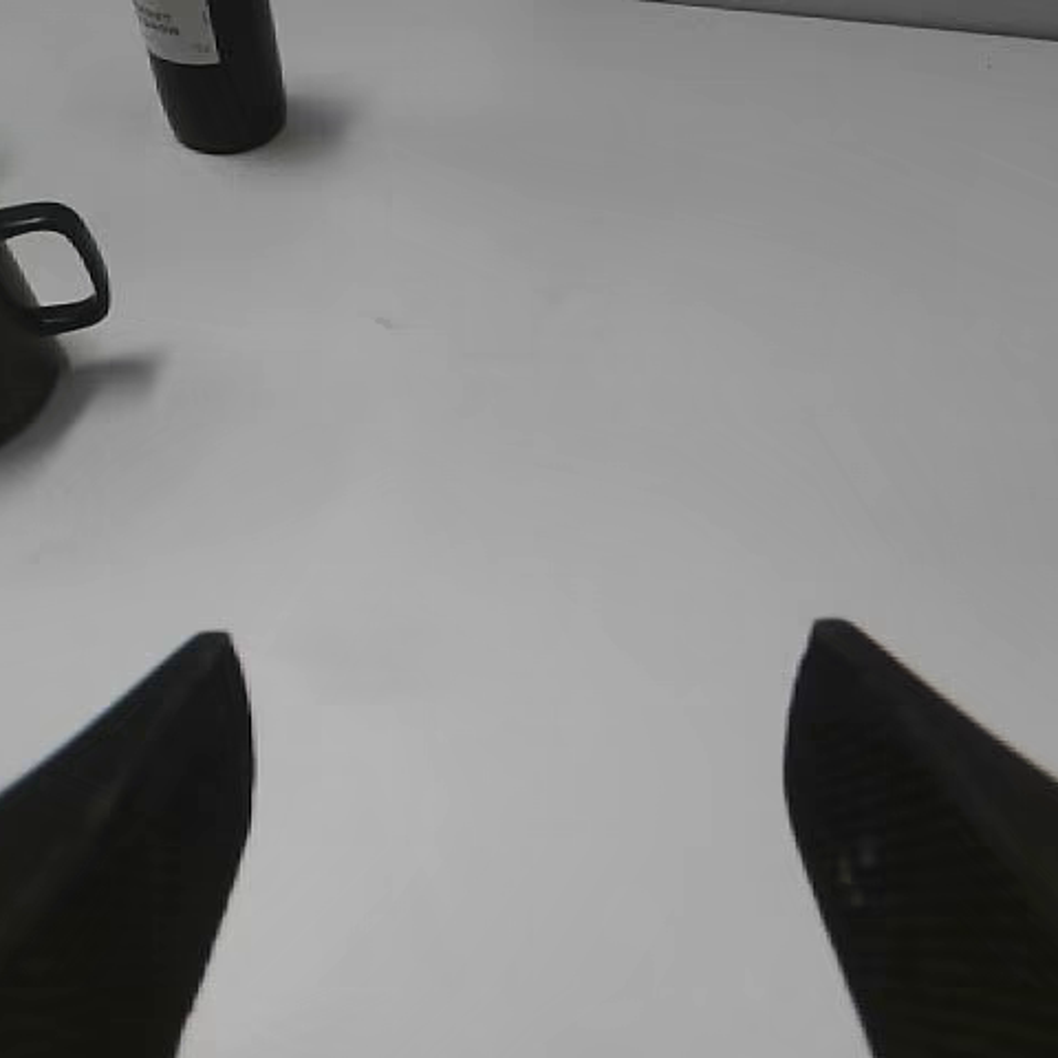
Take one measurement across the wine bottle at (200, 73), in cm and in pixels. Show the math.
Actual size ≈ 5.6 cm
Endpoints: (156, 81), (278, 61)
Size in the image = sqrt((278 - 156)^2 + (81 - 61)^2) = 124 px
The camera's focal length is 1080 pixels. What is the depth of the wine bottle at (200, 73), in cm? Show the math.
Depth = focal length * actual size / size in the image = 1080 * 5.6 / 124 = 48.8 cm
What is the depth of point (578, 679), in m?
0.35
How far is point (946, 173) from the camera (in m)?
0.52
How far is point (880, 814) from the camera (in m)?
0.10
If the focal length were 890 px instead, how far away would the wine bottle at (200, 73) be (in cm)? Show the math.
Depth = focal length * actual size / size in the image = 890 * 5.6 / 124 = 40.2 cm
